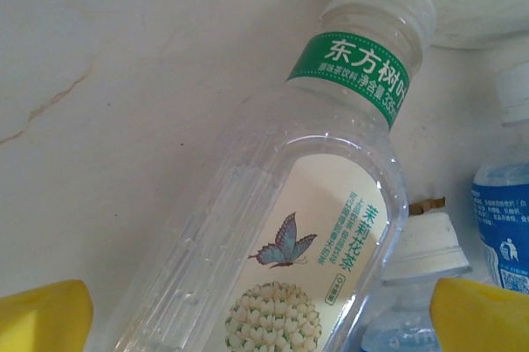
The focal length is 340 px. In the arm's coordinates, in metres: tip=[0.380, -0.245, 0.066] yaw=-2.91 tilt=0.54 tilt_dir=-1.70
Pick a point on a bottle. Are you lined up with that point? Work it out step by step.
Bottle: at (270, 270)
Where the gripper would land: (260, 297)
Error right in the picture ≈ -0.001 m
Error up in the picture ≈ 0.010 m
Picture right, in the arm's axes = (cos(yaw), sin(yaw)) = (cos(-2.91), sin(-2.91)) = (-0.973, -0.230)
Picture up, in the arm's axes = (-sin(yaw), cos(yaw)) = (0.230, -0.973)
Move = error right × picture right + error up × picture up = -0.001 × (-0.973, -0.230) + 0.010 × (0.230, -0.973) = (0.003, -0.010) m
Goal = tip + move = (0.380, -0.245) + (0.003, -0.010) = (0.383, -0.255) m
Length of the move = √(0.003² + (-0.010)²) = 0.010 m
Lined up (within 0.02 m)? 0.010 < 0.02, so yes
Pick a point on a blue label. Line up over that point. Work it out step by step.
Blue label: at (503, 207)
Where the gripper would land: (260, 297)
Error right in the picture ≈ 0.096 m
Error up in the picture ≈ 0.021 m
Picture right, in the arm's axes = (cos(yaw), sin(yaw)) = (cos(-2.91), sin(-2.91)) = (-0.973, -0.230)
Picture up, in the arm's axes = (-sin(yaw), cos(yaw)) = (0.230, -0.973)
Move = error right × picture right + error up × picture up = 0.096 × (-0.973, -0.230) + 0.021 × (0.230, -0.973) = (-0.089, -0.043) m
Goal = tip + move = (0.380, -0.245) + (-0.089, -0.043) = (0.291, -0.288) m
Length of the move = √((-0.089)² + (-0.043)²) = 0.099 m
Lined up before moving (within 0.02 m)? 0.099 ≥ 0.02, so no
